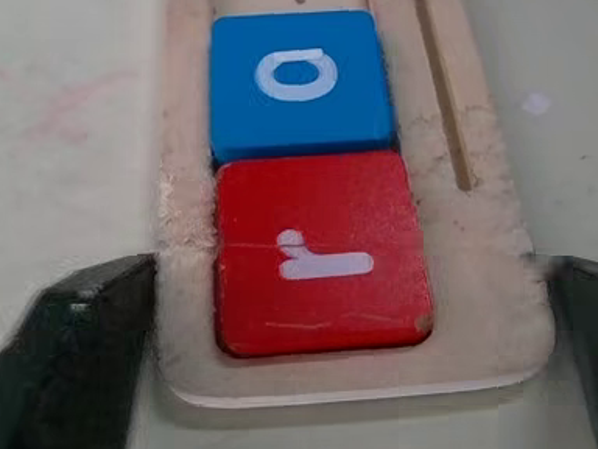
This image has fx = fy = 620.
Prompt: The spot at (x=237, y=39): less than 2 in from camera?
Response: no

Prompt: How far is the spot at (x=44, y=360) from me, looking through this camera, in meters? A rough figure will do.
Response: ~0.07 m

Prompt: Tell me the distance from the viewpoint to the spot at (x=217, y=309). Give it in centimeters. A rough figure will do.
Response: ~9 cm

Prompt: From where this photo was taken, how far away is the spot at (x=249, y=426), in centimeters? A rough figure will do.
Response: ~9 cm

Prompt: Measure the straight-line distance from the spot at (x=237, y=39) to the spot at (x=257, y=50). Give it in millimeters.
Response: ~5 mm

